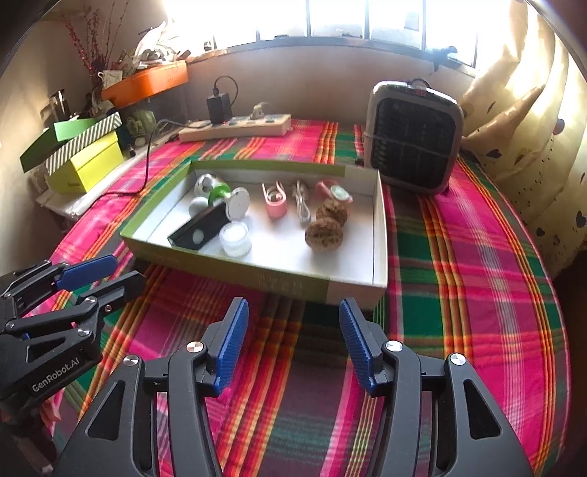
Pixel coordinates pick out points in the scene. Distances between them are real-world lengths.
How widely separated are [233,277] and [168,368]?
0.106 metres

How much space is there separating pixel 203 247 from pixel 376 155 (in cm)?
21.8

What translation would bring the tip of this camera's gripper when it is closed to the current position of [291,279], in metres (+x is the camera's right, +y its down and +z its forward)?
(-0.001, -0.015, 0.017)

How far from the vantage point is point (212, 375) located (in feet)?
0.211

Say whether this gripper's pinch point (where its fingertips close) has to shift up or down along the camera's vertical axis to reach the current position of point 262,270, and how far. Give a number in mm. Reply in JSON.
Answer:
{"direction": "up", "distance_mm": 20}

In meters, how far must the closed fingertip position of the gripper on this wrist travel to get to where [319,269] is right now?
0.061

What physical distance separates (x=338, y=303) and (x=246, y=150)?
30.7cm

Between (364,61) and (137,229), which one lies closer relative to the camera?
(137,229)

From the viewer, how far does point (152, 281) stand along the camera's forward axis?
181 millimetres

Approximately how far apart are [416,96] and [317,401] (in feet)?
0.942

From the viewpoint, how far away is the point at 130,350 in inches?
5.30

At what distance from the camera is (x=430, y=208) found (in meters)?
0.233

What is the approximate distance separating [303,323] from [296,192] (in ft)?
0.446

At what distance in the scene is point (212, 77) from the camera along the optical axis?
1.592 feet

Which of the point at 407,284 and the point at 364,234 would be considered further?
the point at 364,234

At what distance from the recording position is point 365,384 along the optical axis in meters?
0.068

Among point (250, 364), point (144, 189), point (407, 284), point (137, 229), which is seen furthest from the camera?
point (144, 189)

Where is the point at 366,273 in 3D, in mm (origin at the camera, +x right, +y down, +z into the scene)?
(61, 23, 176)

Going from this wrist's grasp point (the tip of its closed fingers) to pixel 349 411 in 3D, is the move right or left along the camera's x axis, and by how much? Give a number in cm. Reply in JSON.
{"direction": "right", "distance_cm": 3.5}

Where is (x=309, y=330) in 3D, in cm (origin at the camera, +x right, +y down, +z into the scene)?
(1.2, 5.9, 14.9)

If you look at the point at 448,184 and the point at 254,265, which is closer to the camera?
the point at 254,265

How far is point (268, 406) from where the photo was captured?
0.115 m

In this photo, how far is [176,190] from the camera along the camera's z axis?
0.251 m

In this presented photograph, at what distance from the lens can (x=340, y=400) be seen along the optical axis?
0.114 meters

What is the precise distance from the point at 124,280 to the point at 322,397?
0.480 feet

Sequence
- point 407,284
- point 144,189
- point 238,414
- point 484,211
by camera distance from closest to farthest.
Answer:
point 238,414, point 407,284, point 484,211, point 144,189

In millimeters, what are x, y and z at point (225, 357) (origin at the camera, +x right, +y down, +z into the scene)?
(-24, 41, 74)
